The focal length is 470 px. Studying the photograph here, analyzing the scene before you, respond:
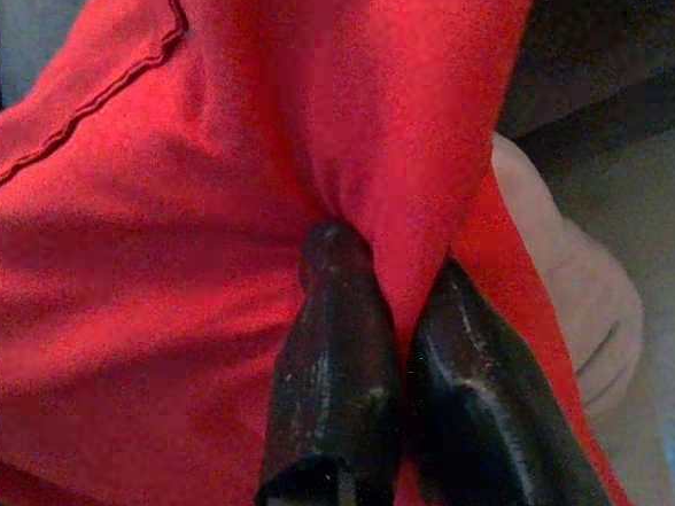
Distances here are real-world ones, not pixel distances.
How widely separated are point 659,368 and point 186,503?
0.413m

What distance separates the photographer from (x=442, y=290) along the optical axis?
63 millimetres

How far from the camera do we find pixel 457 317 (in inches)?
2.37

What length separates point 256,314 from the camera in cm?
10.1

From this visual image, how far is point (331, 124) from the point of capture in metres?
0.078

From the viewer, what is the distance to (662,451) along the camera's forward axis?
37.4 cm

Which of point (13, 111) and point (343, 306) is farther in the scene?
point (13, 111)

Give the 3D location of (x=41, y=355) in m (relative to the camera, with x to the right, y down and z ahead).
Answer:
(-0.072, 0.025, 0.110)

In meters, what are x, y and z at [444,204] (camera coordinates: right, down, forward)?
(0.014, -0.006, 0.061)

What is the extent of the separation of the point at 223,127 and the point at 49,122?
0.061m

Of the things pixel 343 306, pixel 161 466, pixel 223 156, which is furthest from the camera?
pixel 161 466

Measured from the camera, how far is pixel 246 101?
8.2 cm

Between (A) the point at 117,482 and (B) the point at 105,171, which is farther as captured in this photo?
(A) the point at 117,482

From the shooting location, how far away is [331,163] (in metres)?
0.082

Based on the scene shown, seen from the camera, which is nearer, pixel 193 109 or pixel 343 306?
pixel 343 306

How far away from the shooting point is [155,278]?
0.104 m

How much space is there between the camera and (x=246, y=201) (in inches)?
3.72

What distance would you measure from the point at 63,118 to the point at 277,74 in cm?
6.6

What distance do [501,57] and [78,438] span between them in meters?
0.130

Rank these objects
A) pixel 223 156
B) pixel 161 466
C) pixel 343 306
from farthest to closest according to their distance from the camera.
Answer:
pixel 161 466 → pixel 223 156 → pixel 343 306

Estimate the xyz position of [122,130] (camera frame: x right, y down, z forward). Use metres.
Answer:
(-0.047, -0.027, 0.097)

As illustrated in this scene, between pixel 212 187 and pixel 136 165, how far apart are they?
0.018 metres
